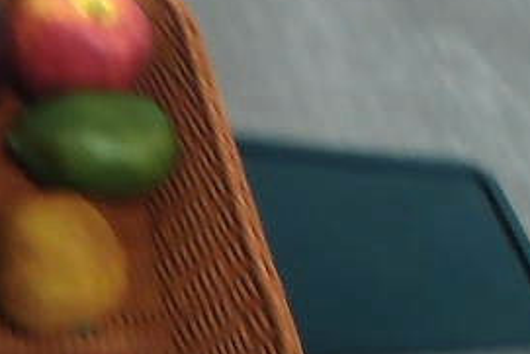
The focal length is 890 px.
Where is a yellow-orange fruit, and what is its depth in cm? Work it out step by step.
Pixel: (57, 261)
Edges: (60, 192), (60, 335)
Apparent span = 335 - 192 = 143 px
Actual span ~ 6.6 cm
Distance = focal length * actual span / apparent span = 890 * 6.6 / 143 = 41.1 cm
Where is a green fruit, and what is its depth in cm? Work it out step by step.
Pixel: (96, 139)
Edges: (8, 145), (178, 145)
Apparent span = 178 - 8 = 170 px
Actual span ~ 8.3 cm
Distance = focal length * actual span / apparent span = 890 * 8.3 / 170 = 43.5 cm
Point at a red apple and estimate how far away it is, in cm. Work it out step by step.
Pixel: (79, 32)
Edges: (12, 27), (151, 27)
Apparent span = 151 - 12 = 139 px
Actual span ~ 7.0 cm
Distance = focal length * actual span / apparent span = 890 * 7.0 / 139 = 44.8 cm
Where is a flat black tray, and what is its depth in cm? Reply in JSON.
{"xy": [396, 251], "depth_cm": 57.2}
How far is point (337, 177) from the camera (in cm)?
59.0
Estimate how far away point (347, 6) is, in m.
0.743
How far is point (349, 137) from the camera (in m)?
0.629
